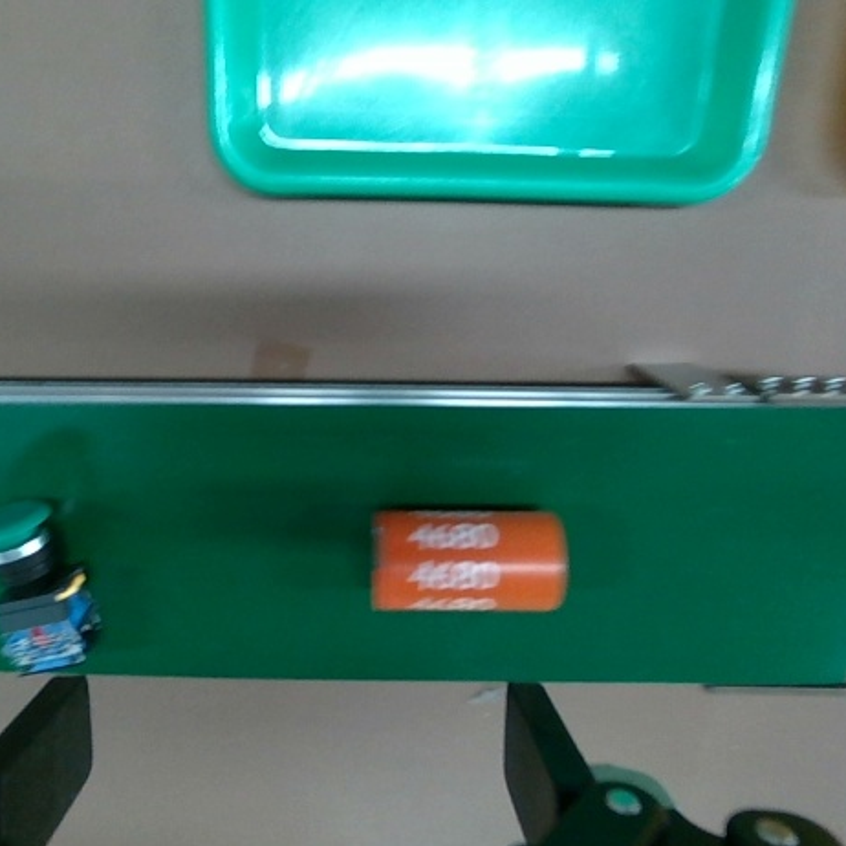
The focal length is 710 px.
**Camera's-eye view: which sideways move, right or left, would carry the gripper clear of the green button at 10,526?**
right

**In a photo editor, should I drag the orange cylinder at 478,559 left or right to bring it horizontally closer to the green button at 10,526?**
left

